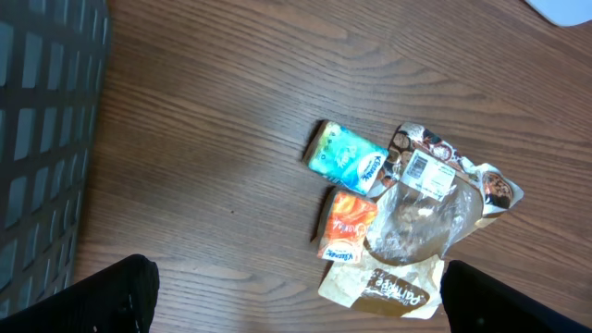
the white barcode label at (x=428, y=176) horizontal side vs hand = Right
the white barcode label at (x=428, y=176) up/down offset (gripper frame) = 8 cm down
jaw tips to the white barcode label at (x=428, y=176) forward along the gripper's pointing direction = 22 cm
